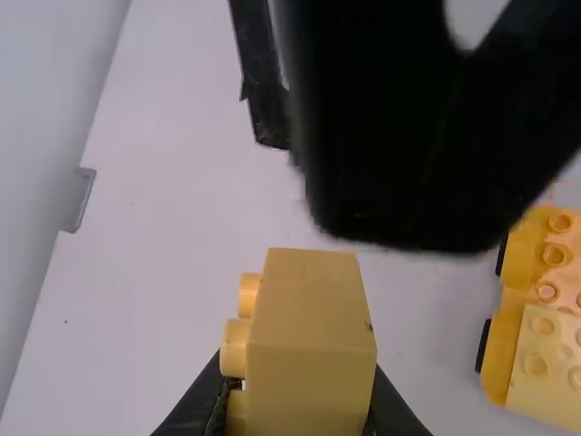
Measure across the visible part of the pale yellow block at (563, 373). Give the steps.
Real size ~ 4.6 cm
Opposite edges: (554, 423), (575, 315)
Size in the image = sqrt((575 - 554)**2 + (423 - 315)**2) = 110 px
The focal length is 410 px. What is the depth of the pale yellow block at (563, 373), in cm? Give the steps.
Distance = focal length * real size / size in the image = 410 * 4.6 / 110 = 17.1 cm
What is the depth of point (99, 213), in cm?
37.9
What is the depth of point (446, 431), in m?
0.21
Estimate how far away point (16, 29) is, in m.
0.37
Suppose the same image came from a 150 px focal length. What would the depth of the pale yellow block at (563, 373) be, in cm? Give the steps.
Distance = focal length * real size / size in the image = 150 * 4.6 / 110 = 6.3 cm
